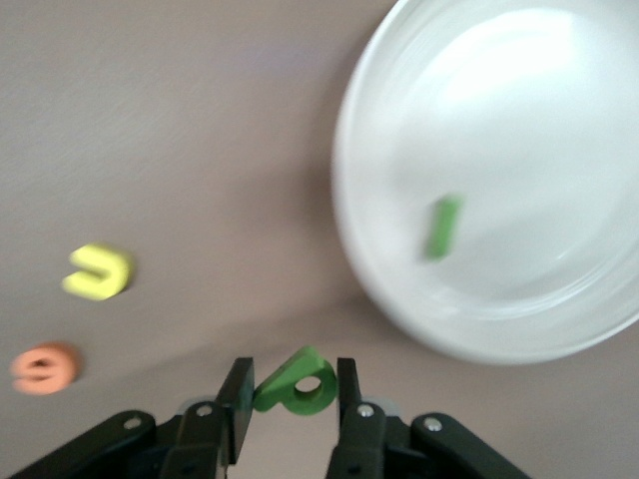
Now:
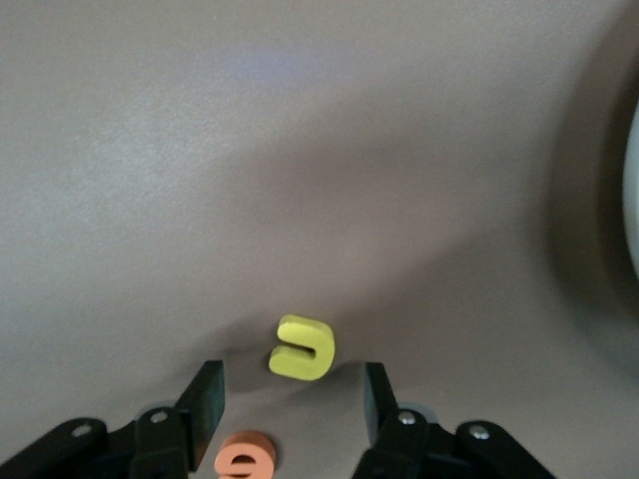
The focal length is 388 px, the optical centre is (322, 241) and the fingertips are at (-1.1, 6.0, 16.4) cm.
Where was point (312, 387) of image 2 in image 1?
[108, 305]
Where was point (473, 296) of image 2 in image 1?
[244, 243]
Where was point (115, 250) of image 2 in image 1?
out of view
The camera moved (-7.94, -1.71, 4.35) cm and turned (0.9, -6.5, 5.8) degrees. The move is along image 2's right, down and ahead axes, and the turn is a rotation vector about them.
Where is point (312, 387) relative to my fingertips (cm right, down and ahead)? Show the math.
In image 1: (108, 305)
Lens distortion: small
Corrected for the turn = (108, 305) rotated by (-0.9, 6.5, -5.8) degrees = (169, 326)
Disparity in x = 169 - 312 = -143 px
Pixels from centre = 169 - 322 = -153 px
Depth = (focal length * move right - pixels from centre * move ahead) / disparity = (388 * (-7.94) - (-153) * 4.35) / (-143) = (-3080.72 - (-665.55)) / (-143) = -2415.17 / (-143) = 16.9 cm
Right of the camera = (x - centre x) * depth / focal length = (312 - 322) * 16.9 / 388 = -0.4 cm
Down from the camera = (y - centre y) * depth / focal length = (387 - 241) * 16.9 / 388 = 6.4 cm
From the fingertips = (right, down, depth) - fingertips = (-0.4, 6.4, 16.9) - (-1.1, 6.0, 16.4) = (0.7, 0.4, 0.5) cm
Between the fingers? yes
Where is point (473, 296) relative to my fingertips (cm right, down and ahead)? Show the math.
In image 1: (244, 243)
Lens distortion: small
Corrected for the turn = (244, 243) rotated by (-0.9, 6.5, -5.8) degrees = (290, 255)
Disparity in x = 290 - 473 = -183 px
Pixels from centre = 290 - 322 = -32 px
Depth = (focal length * move right - pixels from centre * move ahead) / disparity = (388 * (-7.94) - (-32) * 4.35) / (-183) = (-3080.72 - (-139.2)) / (-183) = -2941.52 / (-183) = 16.1 cm
Right of the camera = (x - centre x) * depth / focal length = (473 - 322) * 16.1 / 388 = 6.3 cm
Down from the camera = (y - centre y) * depth / focal length = (296 - 241) * 16.1 / 388 = 2.3 cm
From the fingertips = (right, down, depth) - fingertips = (6.3, 2.3, 16.1) - (-1.1, 6.0, 16.4) = (7.4, -3.7, -0.3) cm
Between the fingers? no
